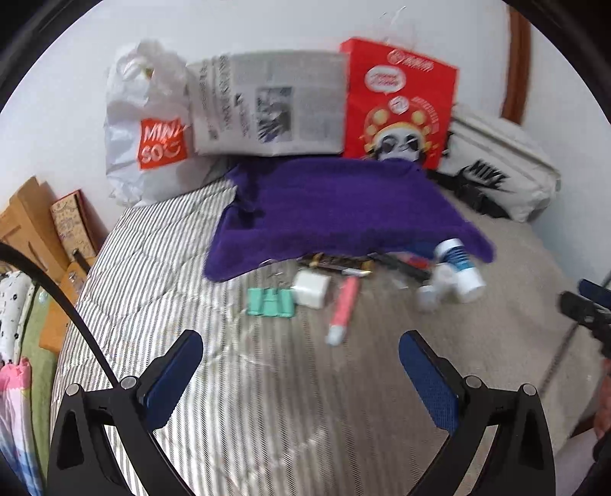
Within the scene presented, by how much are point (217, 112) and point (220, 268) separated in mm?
243

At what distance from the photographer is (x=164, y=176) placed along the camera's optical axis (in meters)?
0.316

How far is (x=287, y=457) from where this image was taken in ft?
0.427

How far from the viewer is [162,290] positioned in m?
0.234

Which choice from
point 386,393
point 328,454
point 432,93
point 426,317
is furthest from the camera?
point 432,93

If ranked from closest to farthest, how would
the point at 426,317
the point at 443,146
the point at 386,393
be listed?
1. the point at 386,393
2. the point at 426,317
3. the point at 443,146

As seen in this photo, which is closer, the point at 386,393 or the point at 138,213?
the point at 386,393

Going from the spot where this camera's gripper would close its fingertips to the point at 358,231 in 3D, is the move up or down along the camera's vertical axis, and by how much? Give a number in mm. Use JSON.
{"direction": "up", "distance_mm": 71}

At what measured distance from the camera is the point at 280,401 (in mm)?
162

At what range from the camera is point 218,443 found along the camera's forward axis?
0.134 meters

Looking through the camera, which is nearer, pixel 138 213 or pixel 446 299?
pixel 446 299

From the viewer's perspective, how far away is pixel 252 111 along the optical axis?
0.314 m

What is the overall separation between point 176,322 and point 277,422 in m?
0.138

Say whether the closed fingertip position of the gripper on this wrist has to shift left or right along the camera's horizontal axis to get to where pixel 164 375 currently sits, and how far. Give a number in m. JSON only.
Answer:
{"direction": "left", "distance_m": 0.050}

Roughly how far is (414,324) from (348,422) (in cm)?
11.5

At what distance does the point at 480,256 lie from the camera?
0.882ft

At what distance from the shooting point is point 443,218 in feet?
1.040

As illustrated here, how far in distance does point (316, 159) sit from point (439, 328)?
13.01 inches

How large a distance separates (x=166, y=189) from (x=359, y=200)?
325 millimetres

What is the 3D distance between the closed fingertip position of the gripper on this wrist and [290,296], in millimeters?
86

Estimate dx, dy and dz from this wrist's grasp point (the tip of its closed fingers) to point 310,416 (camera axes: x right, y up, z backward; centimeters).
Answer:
(0.7, -8.3, -2.4)

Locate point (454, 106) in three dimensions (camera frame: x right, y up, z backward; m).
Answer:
(0.317, 0.329, -0.321)

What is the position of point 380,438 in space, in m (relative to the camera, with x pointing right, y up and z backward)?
(0.061, -0.135, -0.138)

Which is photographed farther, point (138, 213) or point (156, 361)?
point (138, 213)

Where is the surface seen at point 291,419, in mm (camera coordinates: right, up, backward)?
(-8, -119, -152)

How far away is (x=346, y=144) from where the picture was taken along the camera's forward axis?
1.263 ft

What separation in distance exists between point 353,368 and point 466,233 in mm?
237
